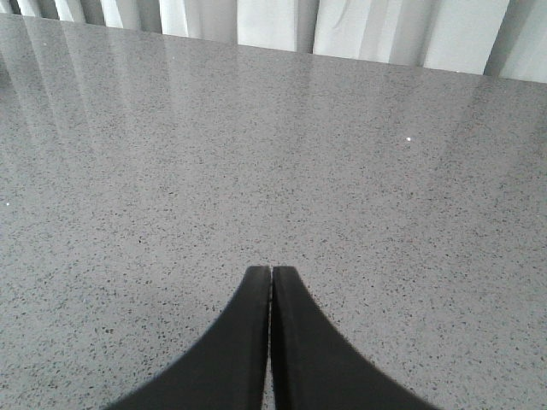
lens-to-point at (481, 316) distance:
36 cm
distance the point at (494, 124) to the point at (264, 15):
39 cm
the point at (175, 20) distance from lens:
73 cm
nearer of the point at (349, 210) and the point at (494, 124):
the point at (349, 210)
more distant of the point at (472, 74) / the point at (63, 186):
the point at (472, 74)
